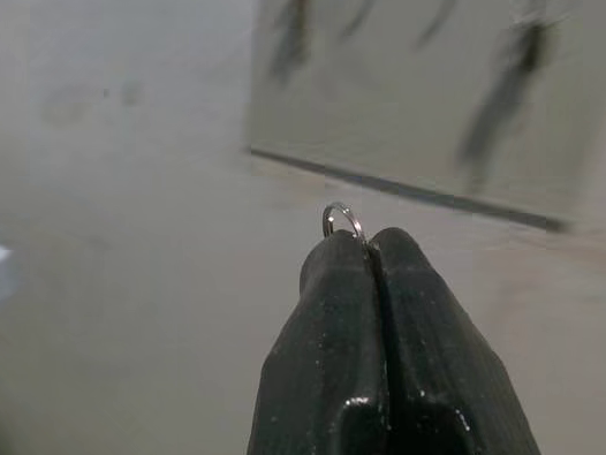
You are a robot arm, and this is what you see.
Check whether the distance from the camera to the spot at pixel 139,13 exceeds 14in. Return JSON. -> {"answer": true}
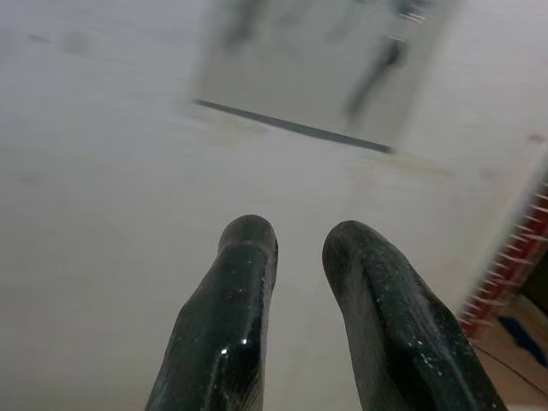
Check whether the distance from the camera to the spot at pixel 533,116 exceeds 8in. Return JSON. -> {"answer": true}
